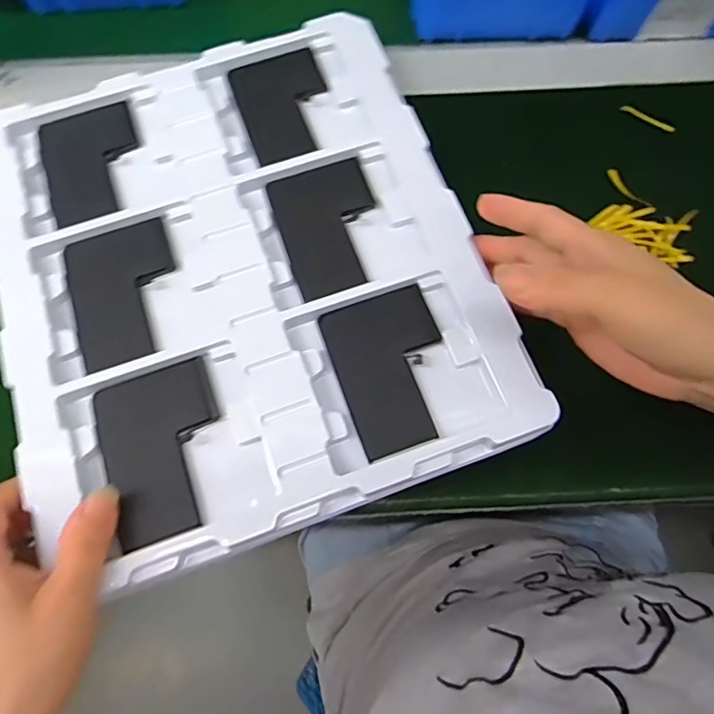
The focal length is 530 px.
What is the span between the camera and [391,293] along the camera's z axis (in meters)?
0.323

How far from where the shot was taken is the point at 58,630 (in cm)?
23.2

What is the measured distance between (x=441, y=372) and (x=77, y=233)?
244 mm

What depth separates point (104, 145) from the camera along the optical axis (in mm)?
364

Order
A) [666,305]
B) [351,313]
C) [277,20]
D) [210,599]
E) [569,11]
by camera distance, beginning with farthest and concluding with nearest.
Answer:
1. [210,599]
2. [277,20]
3. [569,11]
4. [351,313]
5. [666,305]

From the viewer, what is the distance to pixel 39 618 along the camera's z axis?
0.749 feet

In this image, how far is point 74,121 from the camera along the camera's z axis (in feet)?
1.214

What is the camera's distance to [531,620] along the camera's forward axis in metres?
0.287

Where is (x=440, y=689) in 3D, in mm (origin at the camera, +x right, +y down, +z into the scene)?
(40, 161, 259)

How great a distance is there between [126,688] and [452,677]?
3.239 feet

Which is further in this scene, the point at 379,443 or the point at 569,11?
the point at 569,11

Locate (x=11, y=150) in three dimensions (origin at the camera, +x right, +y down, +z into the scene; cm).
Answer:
(-22.8, -13.7, 35.3)

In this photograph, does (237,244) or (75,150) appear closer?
(237,244)

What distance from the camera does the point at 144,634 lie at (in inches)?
40.83

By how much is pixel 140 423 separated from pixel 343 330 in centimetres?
12.6

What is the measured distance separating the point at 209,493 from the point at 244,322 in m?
0.097

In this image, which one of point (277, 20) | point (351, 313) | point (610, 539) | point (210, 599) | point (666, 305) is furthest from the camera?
point (210, 599)

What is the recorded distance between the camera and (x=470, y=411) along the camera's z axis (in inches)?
11.72

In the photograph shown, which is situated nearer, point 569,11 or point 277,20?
point 569,11

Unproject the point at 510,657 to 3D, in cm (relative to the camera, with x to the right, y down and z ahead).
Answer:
(7.5, 14.7, 26.2)

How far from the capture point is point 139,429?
29.5 cm

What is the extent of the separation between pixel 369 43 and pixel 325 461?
29.2 cm

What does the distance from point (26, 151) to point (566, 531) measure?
1.765ft
